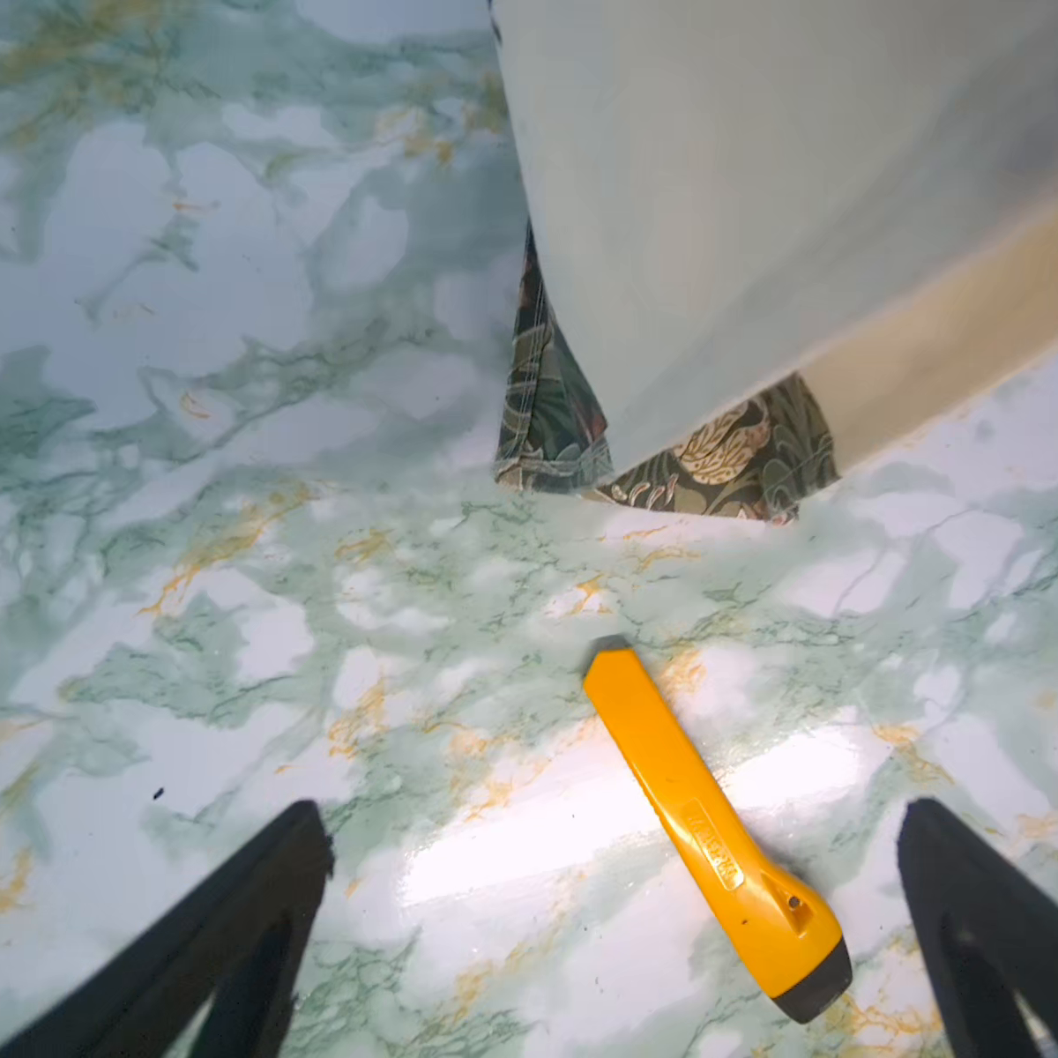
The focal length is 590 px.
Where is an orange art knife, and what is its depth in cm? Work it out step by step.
Pixel: (713, 828)
Opposite edges: (598, 652), (831, 1002)
Size in the image = sqrt((831 - 598)^2 + (1002 - 652)^2) = 420 px
Real size ≈ 15.6 cm
Depth = focal length * real size / size in the image = 590 * 15.6 / 420 = 21.9 cm
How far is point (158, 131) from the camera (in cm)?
22.6
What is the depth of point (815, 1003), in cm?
23.1
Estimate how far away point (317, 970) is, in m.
0.227
